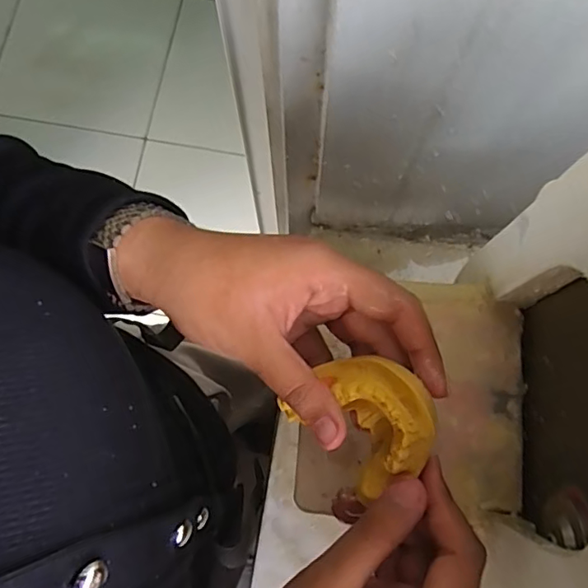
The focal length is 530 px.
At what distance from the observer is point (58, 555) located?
171 millimetres

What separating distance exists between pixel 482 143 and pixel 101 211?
226 mm

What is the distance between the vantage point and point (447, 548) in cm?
20.6

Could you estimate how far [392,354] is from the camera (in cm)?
23.5

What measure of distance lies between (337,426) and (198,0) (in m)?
1.341

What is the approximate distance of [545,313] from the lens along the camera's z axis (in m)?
0.277

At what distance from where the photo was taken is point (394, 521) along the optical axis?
0.210 m

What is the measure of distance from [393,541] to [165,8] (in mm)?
1426

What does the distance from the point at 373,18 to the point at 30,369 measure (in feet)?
0.637

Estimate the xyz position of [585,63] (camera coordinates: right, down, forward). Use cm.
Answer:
(13.7, -10.8, 25.1)

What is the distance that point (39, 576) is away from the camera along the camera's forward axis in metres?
0.166

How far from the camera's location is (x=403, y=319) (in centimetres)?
22.5

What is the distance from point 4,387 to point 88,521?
0.177 feet

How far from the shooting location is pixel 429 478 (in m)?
0.222

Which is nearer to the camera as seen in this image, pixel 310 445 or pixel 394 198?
pixel 310 445

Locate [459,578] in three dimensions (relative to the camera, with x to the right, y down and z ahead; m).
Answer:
(0.061, 0.106, 0.198)

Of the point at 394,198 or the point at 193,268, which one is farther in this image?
the point at 394,198

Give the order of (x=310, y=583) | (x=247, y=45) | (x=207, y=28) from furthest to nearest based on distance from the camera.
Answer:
(x=207, y=28), (x=247, y=45), (x=310, y=583)

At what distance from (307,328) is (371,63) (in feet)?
0.428

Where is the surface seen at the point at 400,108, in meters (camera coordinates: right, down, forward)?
(0.058, -0.101, 0.292)

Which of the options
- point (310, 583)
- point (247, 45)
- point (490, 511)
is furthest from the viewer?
point (247, 45)

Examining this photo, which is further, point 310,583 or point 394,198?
point 394,198

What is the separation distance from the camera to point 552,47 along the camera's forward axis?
241 millimetres
